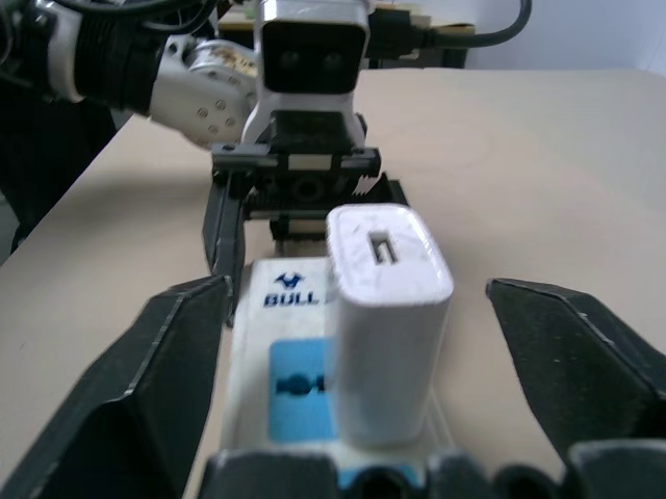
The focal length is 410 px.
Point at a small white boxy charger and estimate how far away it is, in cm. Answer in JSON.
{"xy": [389, 285], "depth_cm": 8.5}
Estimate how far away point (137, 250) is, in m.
0.225
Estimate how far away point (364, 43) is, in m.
0.163
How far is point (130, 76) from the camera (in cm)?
23.4
